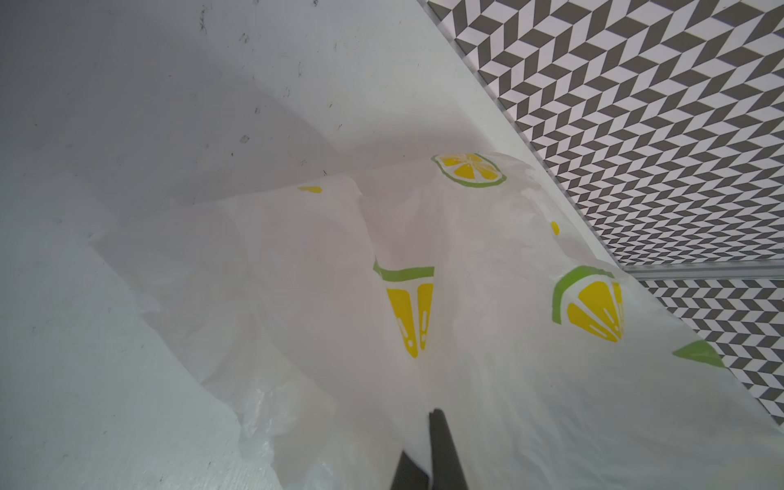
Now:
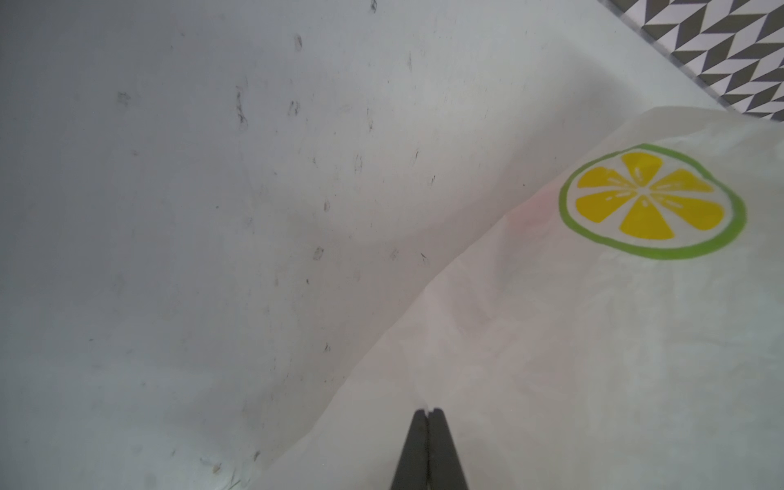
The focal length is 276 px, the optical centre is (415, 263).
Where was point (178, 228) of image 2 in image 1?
[134, 76]
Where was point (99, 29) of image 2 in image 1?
out of view
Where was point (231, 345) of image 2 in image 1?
[161, 174]
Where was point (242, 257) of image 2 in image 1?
[184, 117]
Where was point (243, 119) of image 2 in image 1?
[203, 27]
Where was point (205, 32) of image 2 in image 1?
out of view
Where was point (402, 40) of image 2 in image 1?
[331, 31]
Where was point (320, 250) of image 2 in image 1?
[247, 137]
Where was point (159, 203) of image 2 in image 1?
[122, 52]
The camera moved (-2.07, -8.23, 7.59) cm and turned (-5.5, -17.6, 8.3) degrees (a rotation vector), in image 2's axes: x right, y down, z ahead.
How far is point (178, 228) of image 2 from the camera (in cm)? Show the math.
Same point in image 1: (134, 76)
Lens distortion: small, but non-square pixels can throw off triangulation
Depth by eye ~ 11.6 cm
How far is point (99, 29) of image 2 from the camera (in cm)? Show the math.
Same point in image 1: out of view, so can't triangulate
Depth by eye ~ 11.0 cm
